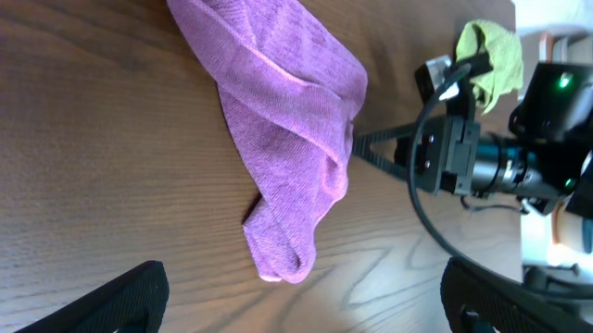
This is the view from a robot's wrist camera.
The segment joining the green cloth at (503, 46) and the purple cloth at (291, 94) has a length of 51.0 centimetres.
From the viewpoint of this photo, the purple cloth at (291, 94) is 26.0 centimetres away.
